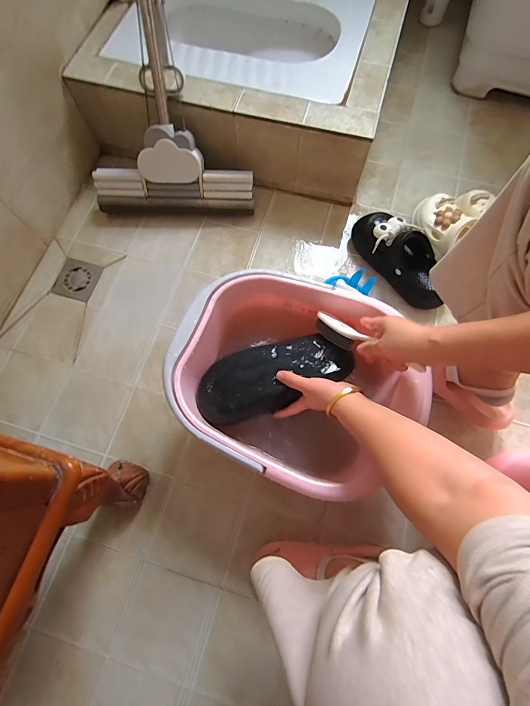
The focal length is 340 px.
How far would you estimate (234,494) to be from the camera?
0.647m

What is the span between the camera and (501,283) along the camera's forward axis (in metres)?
0.417

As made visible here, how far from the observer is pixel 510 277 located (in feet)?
1.310

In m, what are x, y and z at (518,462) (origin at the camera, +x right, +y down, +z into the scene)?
(0.464, 0.200, 0.625)

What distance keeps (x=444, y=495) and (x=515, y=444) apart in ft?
1.762

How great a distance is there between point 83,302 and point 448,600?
83.6cm

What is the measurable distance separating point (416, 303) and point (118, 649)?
87.0 centimetres

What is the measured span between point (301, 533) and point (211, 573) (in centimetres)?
17.7

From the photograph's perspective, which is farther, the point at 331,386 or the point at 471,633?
the point at 331,386

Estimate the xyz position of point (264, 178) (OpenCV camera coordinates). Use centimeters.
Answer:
(-0.2, -44.6, 87.4)

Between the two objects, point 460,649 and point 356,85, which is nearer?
point 460,649

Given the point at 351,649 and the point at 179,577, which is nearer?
the point at 351,649

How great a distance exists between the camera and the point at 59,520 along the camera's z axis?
15.82 inches

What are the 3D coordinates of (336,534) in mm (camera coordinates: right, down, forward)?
(135, 341, 640)

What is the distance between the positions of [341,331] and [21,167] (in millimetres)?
758

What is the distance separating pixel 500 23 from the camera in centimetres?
83.2

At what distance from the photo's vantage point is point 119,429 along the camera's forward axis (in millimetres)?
705

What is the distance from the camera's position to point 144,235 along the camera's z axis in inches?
33.27

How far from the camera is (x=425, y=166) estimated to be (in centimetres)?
89.2

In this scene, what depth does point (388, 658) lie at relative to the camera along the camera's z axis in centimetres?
19.1

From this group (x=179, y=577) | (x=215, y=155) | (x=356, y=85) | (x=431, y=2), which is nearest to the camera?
(x=179, y=577)

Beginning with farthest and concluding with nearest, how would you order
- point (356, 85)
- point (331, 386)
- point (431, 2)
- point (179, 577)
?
point (431, 2)
point (356, 85)
point (179, 577)
point (331, 386)

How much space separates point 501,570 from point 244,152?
2.892 feet
